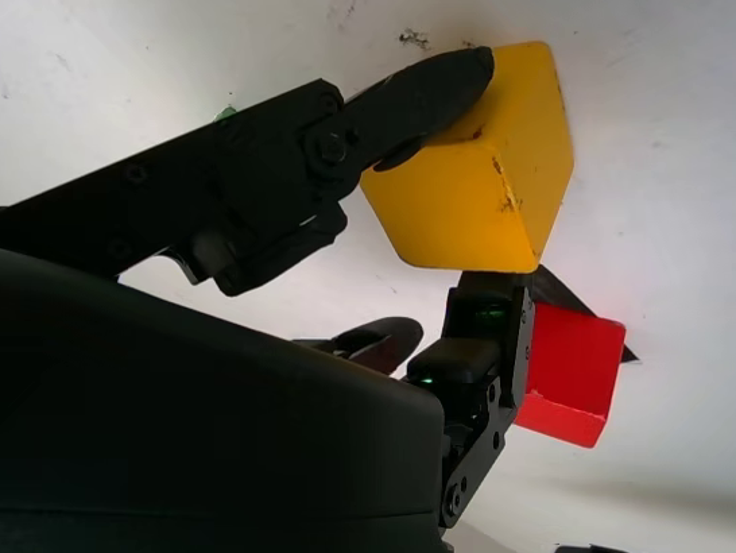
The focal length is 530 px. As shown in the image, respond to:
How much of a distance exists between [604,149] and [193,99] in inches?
7.10

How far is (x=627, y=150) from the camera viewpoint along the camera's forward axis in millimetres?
168

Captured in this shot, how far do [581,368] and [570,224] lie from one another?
72 mm

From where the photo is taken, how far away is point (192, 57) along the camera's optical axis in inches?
8.82

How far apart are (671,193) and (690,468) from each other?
25.8 cm

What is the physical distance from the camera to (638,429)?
331 millimetres

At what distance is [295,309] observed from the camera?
404 millimetres

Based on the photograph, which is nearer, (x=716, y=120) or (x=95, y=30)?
(x=716, y=120)

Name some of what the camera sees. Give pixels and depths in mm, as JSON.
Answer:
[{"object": "yellow block", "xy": [475, 184], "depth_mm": 125}]

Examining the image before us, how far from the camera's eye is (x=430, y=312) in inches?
12.54

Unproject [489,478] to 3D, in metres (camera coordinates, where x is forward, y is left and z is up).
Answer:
(0.580, -0.135, -0.222)

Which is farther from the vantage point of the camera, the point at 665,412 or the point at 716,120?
the point at 665,412

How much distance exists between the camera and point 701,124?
0.150 meters

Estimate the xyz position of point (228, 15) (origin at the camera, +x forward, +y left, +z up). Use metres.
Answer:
(0.196, 0.051, 0.097)

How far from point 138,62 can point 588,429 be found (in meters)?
0.264

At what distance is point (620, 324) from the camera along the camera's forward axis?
0.245 metres

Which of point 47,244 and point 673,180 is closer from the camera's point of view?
point 47,244

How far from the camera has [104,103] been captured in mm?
283
